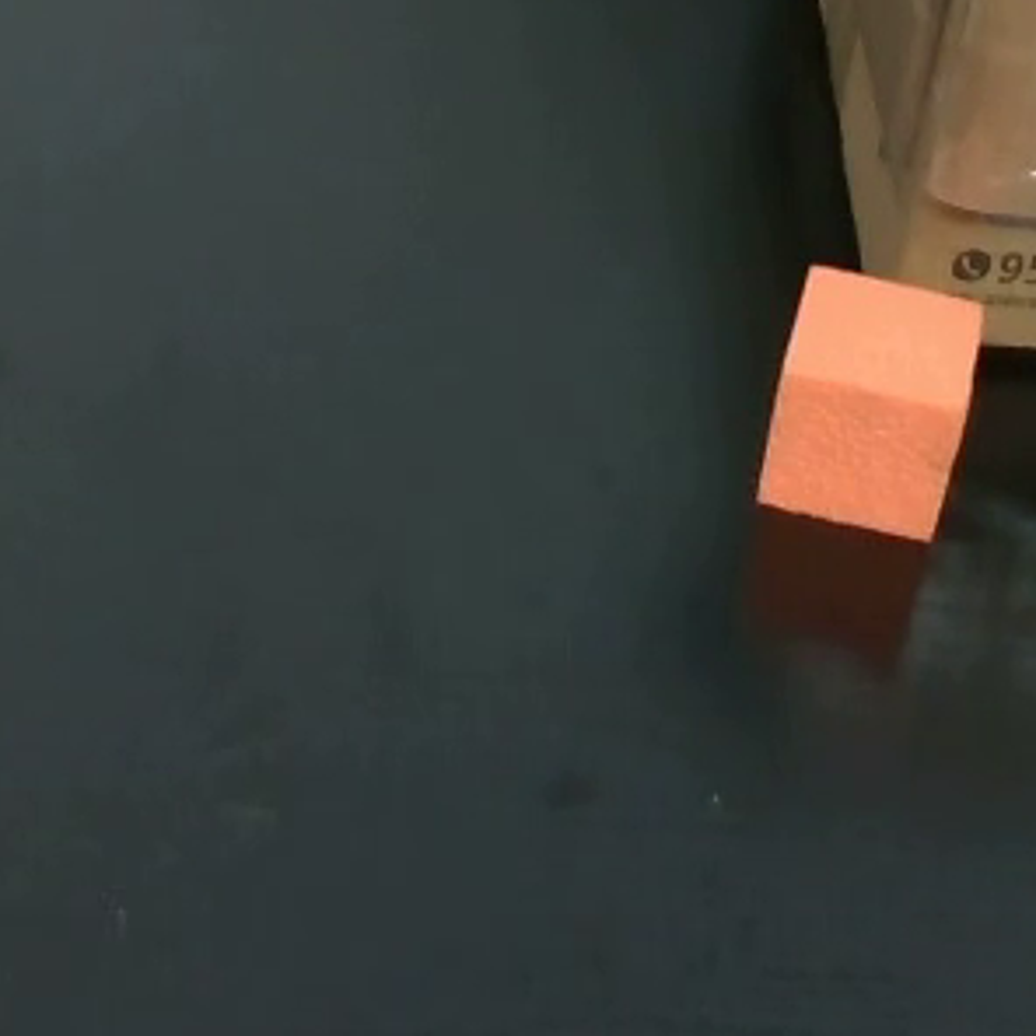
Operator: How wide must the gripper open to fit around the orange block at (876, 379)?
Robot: Probably around 0.035 metres.
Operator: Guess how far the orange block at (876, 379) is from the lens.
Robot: The depth is 0.392 metres.
